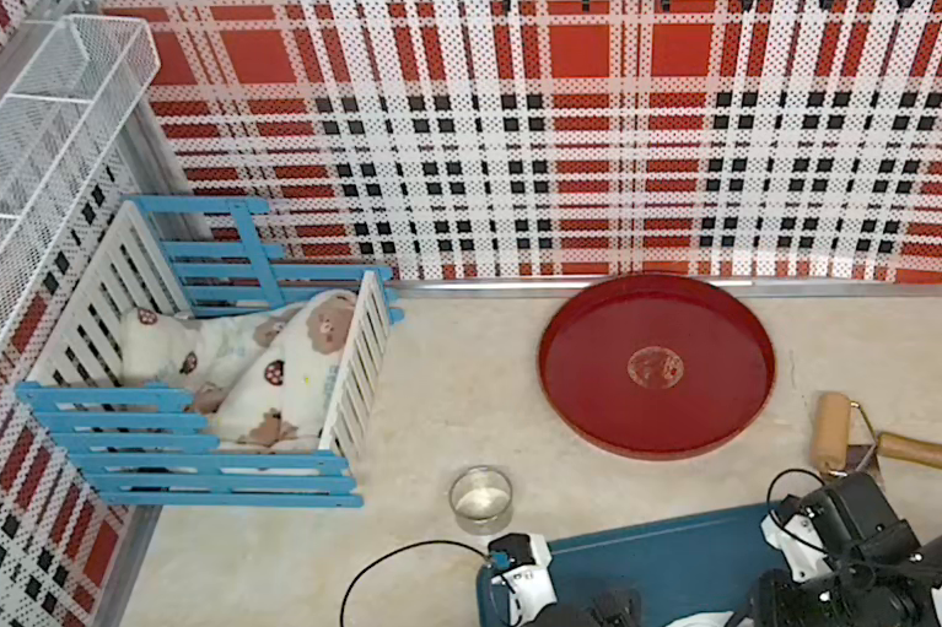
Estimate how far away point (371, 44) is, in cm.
100.3
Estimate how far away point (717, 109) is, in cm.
108.5
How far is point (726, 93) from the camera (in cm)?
106.7
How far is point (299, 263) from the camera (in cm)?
127.0
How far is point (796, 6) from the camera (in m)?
0.972
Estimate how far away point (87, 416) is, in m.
0.963
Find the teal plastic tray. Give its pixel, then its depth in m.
(489, 584), 0.947 m
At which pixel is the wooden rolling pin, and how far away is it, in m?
(845, 442), 1.052 m
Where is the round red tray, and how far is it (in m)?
(671, 367), 1.143 m
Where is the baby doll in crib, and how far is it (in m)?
(263, 377), 1.055 m
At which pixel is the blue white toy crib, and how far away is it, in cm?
(173, 362), 105.9 cm
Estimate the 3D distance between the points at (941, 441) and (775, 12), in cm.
52.9
